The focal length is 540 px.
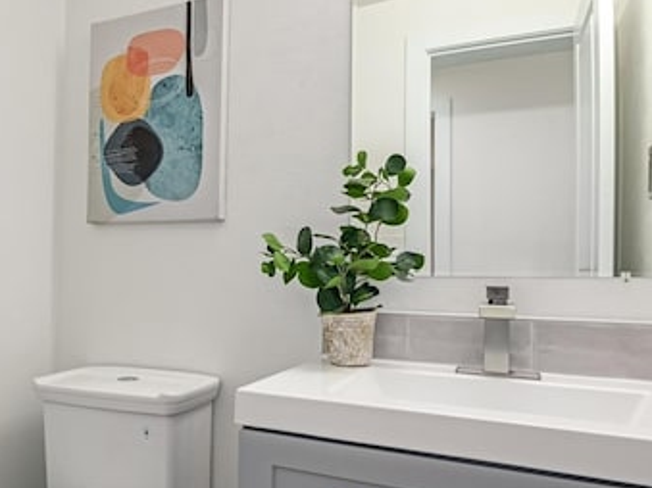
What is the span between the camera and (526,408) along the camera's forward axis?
3.49 feet

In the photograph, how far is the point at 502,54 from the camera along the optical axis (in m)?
1.31

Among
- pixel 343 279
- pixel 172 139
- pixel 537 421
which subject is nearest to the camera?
pixel 537 421

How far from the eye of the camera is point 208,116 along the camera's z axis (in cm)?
144

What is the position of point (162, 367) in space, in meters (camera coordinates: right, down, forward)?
(-0.46, 0.35, 1.43)

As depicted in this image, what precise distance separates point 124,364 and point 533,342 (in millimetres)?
1060

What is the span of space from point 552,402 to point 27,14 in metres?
1.68

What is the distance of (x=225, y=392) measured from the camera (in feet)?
4.47

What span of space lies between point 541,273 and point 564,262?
0.05 meters

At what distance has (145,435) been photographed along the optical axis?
3.86 feet

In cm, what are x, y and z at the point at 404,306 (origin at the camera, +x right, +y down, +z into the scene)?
(18, 15, 129)

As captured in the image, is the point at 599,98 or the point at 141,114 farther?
the point at 141,114

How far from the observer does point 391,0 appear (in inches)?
54.0

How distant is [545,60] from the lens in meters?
1.28

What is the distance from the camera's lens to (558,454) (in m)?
0.73

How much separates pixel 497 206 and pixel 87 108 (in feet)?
3.90

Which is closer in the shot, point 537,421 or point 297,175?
point 537,421

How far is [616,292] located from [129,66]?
4.42ft

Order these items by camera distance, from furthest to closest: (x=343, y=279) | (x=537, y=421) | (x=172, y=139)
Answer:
(x=172, y=139), (x=343, y=279), (x=537, y=421)

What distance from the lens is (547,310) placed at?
120 centimetres

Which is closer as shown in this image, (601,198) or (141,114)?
(601,198)

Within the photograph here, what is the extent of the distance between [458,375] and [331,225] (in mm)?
456

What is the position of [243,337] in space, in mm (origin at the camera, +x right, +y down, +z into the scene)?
(-219, 244, 1366)
